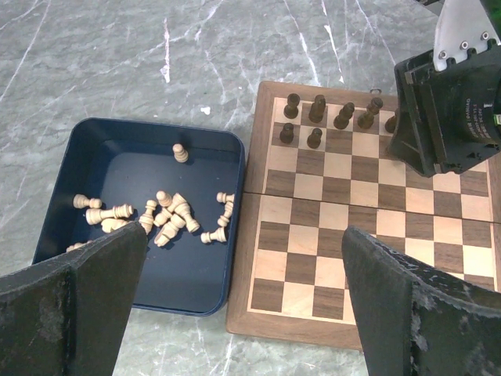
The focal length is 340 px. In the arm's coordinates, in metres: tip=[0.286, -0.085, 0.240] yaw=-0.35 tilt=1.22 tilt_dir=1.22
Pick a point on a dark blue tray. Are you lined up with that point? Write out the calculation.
Dark blue tray: pixel (120, 166)
Where the gripper would land, going straight down: (246, 272)
Error right in the picture: about -0.153 m
Error up in the picture: about 0.123 m
Picture right, in the arm's axes = (cos(yaw), sin(yaw)) = (cos(-0.35), sin(-0.35)) = (0.939, -0.343)
Picture up, in the arm's axes = (-sin(yaw), cos(yaw)) = (0.343, 0.939)
Move = error right * picture right + error up * picture up = -0.153 * (0.939, -0.343) + 0.123 * (0.343, 0.939) = (-0.101, 0.168) m
Goal = tip + move = (0.286, -0.085) + (-0.101, 0.168) = (0.185, 0.083) m
Distance to move = sqrt((-0.101)^2 + 0.168^2) = 0.196 m
Lined up (within 0.02 m)? 0.196 >= 0.02, so no
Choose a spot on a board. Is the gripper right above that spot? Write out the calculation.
Board: pixel (337, 186)
Where the gripper would land, going straight down: (246, 272)
Error right in the picture: about 0.097 m
Error up in the picture: about 0.094 m
Picture right, in the arm's axes = (cos(yaw), sin(yaw)) = (cos(-0.35), sin(-0.35)) = (0.939, -0.343)
Picture up, in the arm's axes = (-sin(yaw), cos(yaw)) = (0.343, 0.939)
Move = error right * picture right + error up * picture up = 0.097 * (0.939, -0.343) + 0.094 * (0.343, 0.939) = (0.123, 0.055) m
Goal = tip + move = (0.286, -0.085) + (0.123, 0.055) = (0.409, -0.030) m
Distance to move = sqrt(0.123^2 + 0.055^2) = 0.135 m
Lined up (within 0.02 m)? 0.135 >= 0.02, so no
